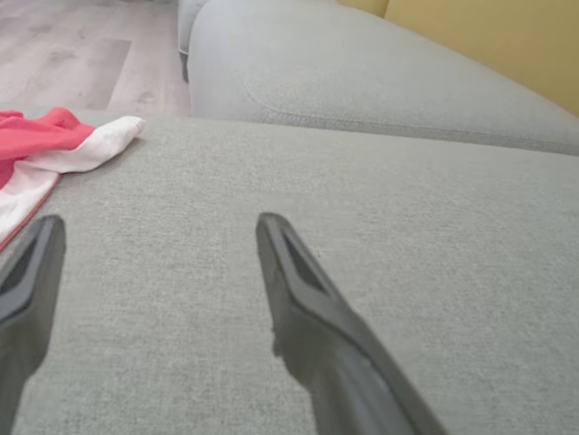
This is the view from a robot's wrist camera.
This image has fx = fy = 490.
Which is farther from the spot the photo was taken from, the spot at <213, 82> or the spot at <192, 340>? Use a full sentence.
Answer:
In terms of distance to the camera, between the spot at <213, 82> and the spot at <192, 340> the larger belongs to the spot at <213, 82>.
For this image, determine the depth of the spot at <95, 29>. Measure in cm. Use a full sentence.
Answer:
The spot at <95, 29> appears at a camera distance of 232.4 cm.
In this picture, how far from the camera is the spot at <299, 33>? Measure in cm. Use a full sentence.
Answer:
The spot at <299, 33> sits 98.0 cm from the camera.
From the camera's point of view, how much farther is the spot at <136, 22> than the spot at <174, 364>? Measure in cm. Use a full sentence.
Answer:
Along the depth axis, the spot at <136, 22> lies beyond the spot at <174, 364> by 239.7 cm.
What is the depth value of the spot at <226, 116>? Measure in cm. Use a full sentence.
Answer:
The picture puts the spot at <226, 116> at a depth of 76.9 cm.
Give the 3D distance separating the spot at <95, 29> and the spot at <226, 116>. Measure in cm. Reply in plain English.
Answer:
Straight-line distance, the spot at <95, 29> to the spot at <226, 116>: 195.7 cm.
